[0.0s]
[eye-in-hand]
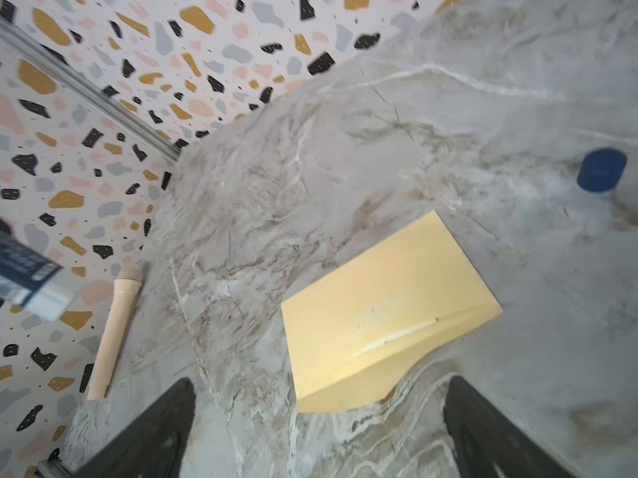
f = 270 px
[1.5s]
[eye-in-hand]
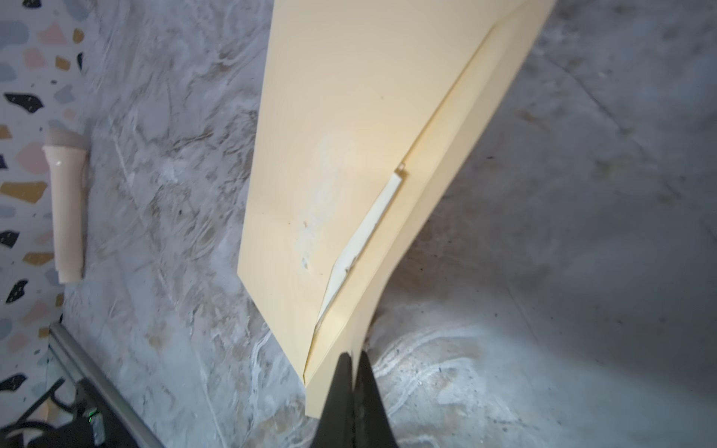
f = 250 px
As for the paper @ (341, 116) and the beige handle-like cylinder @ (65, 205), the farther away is the beige handle-like cylinder.
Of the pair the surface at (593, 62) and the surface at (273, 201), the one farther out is the surface at (273, 201).
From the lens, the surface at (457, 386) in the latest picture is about 14 centimeters away.
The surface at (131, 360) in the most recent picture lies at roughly 33 centimeters from the camera.
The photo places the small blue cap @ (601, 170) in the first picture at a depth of 21 centimeters.
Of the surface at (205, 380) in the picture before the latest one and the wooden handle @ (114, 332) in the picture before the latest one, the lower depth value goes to the surface at (205, 380) in the picture before the latest one.
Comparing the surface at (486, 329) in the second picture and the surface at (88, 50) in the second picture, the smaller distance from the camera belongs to the surface at (486, 329) in the second picture.
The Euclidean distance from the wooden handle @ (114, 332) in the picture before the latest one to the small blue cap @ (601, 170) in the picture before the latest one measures 74 centimeters.
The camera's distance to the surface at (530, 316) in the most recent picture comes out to 12 centimeters.
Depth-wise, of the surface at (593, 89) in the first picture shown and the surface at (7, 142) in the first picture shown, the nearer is the surface at (593, 89) in the first picture shown.
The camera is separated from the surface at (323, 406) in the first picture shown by 28 centimeters.
